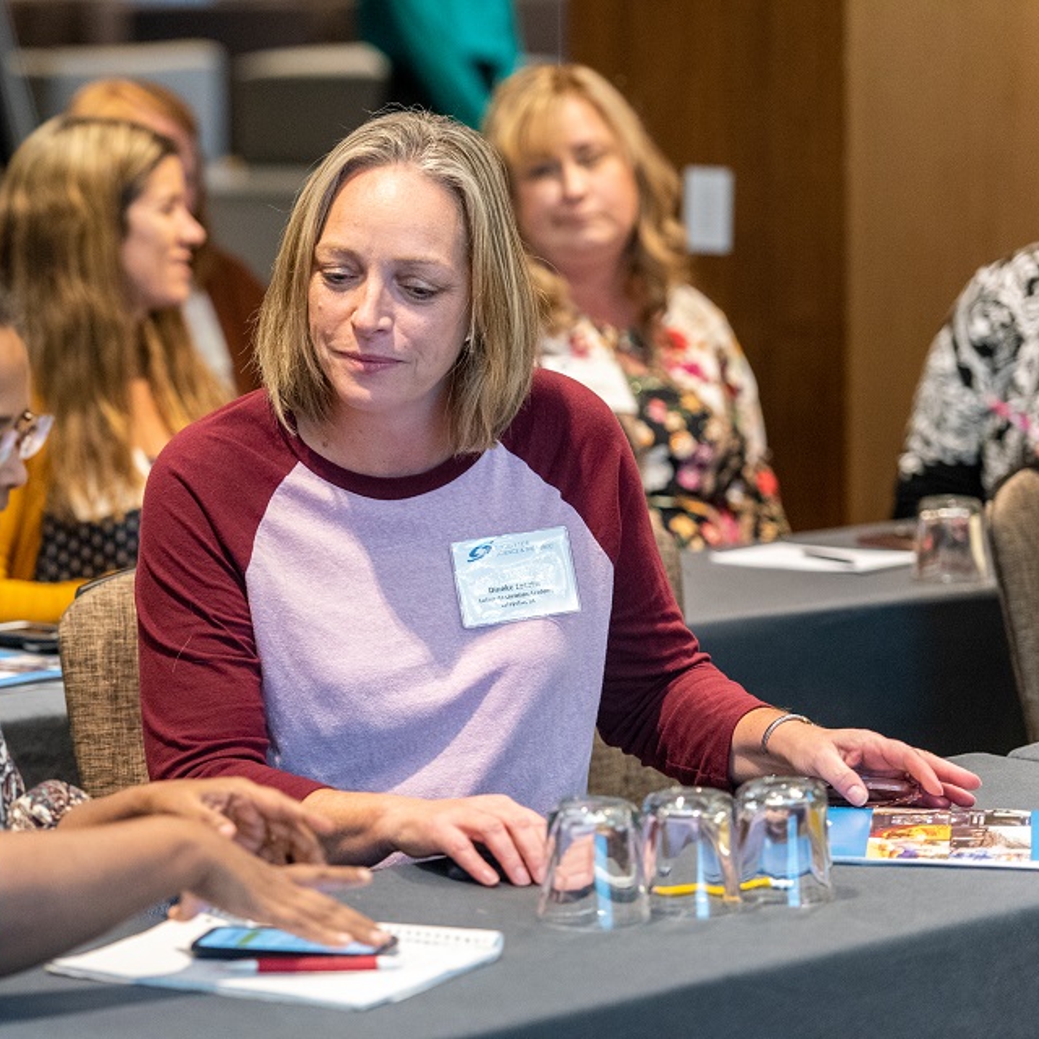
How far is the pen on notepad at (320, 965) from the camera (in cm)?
293.2
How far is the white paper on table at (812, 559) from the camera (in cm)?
703.1
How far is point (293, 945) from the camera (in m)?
3.008
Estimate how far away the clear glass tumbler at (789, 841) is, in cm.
323.9
